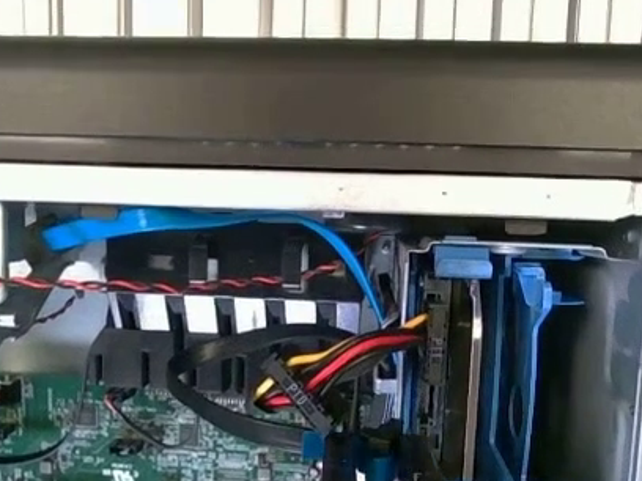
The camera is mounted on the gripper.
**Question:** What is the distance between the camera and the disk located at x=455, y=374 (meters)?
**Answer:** Its depth is about 0.191 meters.

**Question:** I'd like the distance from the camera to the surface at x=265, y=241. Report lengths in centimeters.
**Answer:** I'd estimate 24.3 centimeters.

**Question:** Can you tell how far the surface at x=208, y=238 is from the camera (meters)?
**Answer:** I'd say 0.245 meters.

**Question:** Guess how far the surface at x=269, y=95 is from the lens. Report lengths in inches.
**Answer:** That's 6.8 inches.

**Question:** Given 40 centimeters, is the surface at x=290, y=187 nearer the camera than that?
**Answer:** yes

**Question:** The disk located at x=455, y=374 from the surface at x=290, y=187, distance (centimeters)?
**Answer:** approx 7.8 centimeters

